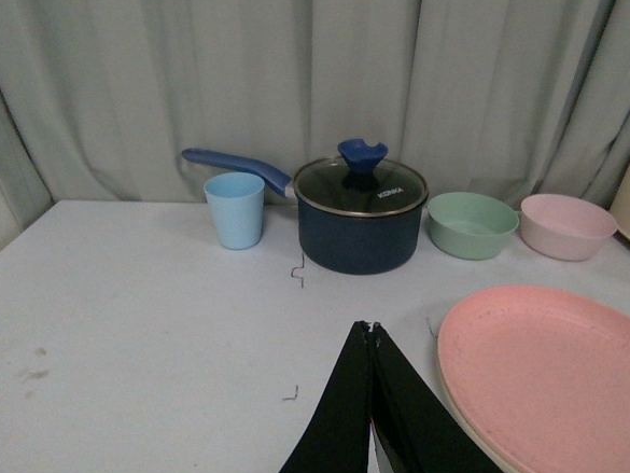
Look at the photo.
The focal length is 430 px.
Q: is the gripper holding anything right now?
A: no, the gripper doesn't appear to be holding anything.
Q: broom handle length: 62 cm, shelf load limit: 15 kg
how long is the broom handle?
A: the broom handle is 62 cm long.
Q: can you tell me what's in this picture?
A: a white table in front of a pale curtain holds a light blue cup, a dark blue pot with a glass lid, a green bowl, a pink bowl and a pink plate, with a dark gripper at the bottom.
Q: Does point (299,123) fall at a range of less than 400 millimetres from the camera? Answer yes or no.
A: No
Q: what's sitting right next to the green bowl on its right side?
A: a pink bowl is right next to it.
